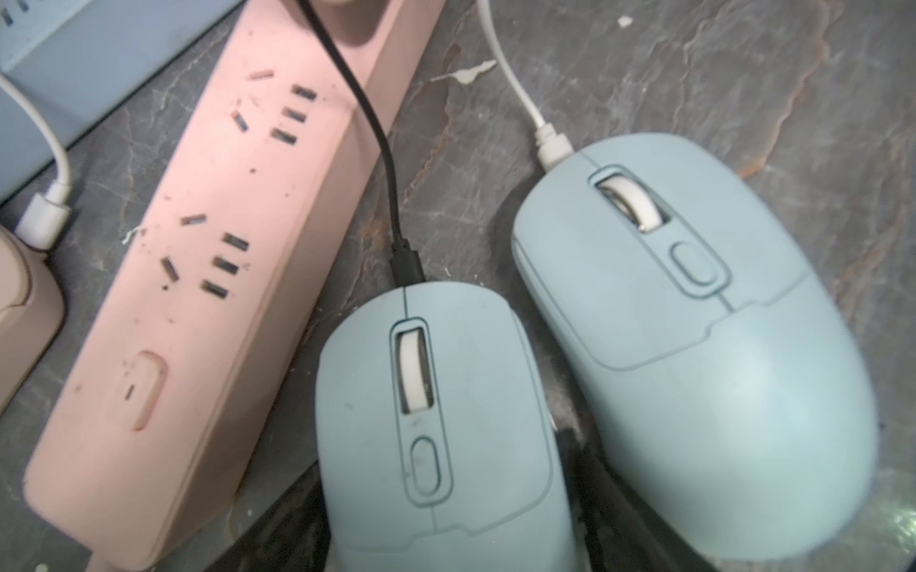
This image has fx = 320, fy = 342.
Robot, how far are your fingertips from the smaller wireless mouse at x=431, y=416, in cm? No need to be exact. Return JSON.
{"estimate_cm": 4}
